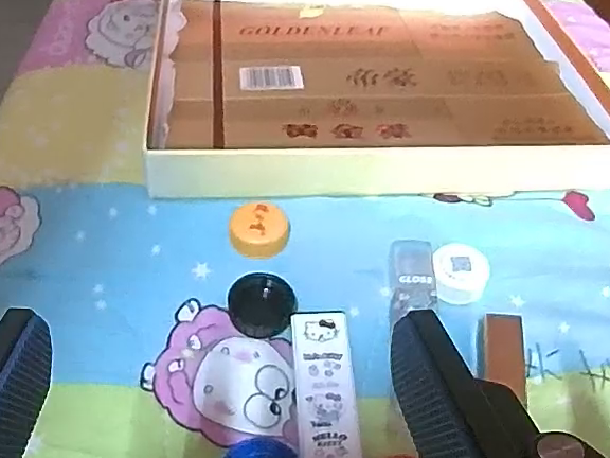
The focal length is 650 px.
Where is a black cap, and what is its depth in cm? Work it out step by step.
Position in the image: (263, 305)
Edges: (228, 306), (297, 306)
Span in pixels = 297 - 228 = 69 px
Physical span ≈ 3.1 cm
Depth = focal length × physical span / span in pixels = 650 × 3.1 / 69 = 29.2 cm
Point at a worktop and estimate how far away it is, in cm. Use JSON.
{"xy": [67, 165], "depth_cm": 37.3}
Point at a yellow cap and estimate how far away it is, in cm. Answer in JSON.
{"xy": [258, 229], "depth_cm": 32.1}
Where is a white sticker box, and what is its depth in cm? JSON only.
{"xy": [326, 394], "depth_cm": 25.1}
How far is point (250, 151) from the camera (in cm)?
33.2
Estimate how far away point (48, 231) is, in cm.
33.3
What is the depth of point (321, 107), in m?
0.407
